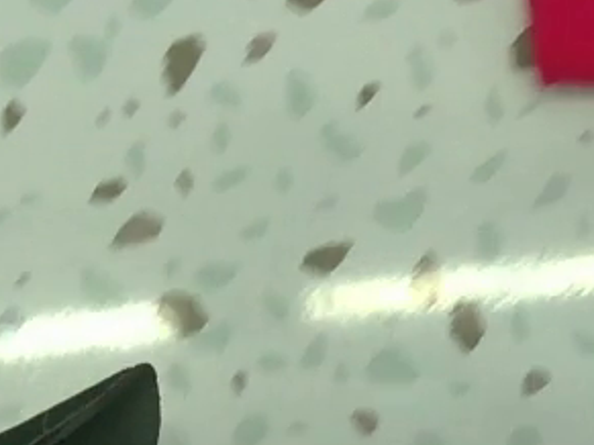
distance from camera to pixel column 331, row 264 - 12.6 inches
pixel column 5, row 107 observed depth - 13.9 inches
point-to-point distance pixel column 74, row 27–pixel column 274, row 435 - 7.4 inches
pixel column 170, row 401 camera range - 12.6 inches
